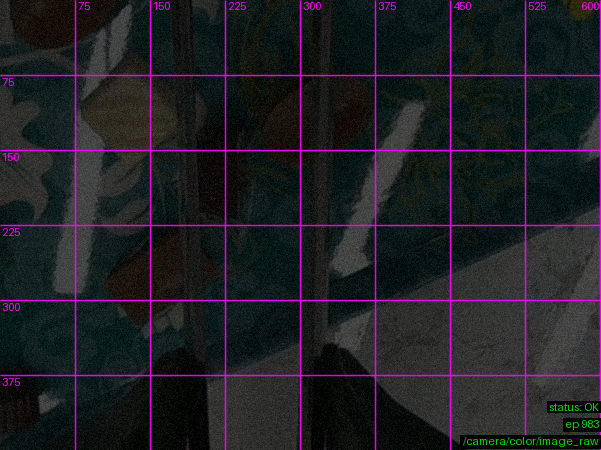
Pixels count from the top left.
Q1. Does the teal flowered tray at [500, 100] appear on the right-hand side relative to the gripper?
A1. yes

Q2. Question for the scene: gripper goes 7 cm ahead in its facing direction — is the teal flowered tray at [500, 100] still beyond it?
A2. yes

